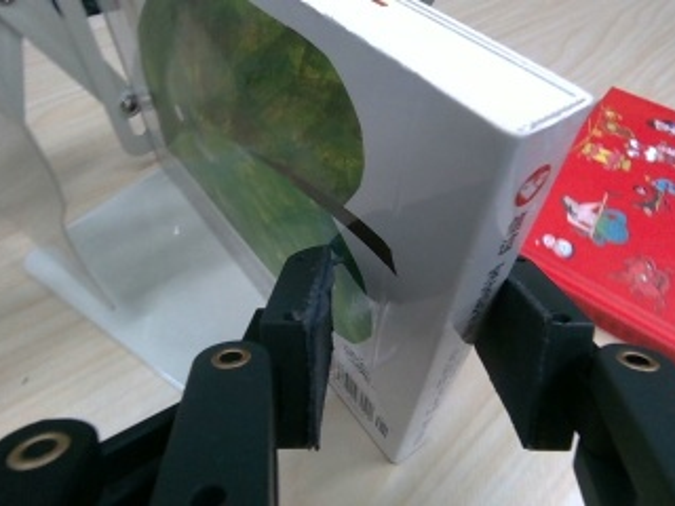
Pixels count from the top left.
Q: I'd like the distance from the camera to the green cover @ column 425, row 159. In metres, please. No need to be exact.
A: About 0.07m.
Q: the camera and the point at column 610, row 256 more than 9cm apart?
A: Yep.
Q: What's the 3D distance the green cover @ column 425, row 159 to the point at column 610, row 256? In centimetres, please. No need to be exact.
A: About 17cm.
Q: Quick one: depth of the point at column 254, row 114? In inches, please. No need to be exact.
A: About 4in.
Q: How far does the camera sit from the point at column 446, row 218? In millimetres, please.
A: About 67mm.
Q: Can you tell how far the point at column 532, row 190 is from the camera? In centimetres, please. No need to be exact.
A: About 6cm.
